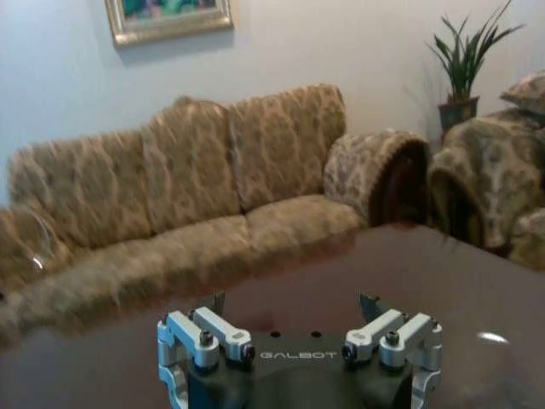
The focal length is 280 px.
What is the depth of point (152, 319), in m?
0.601
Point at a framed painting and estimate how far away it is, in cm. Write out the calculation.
Position in the image: (137, 20)
Endpoints: (110, 23), (232, 23)
Apparent span = 232 - 110 = 122 px
Actual span ~ 77.4 cm
Distance from the camera = focal length * actual span / apparent span = 280 * 77.4 / 122 = 177.6 cm
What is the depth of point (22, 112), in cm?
175.8
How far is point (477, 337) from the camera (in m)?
0.361
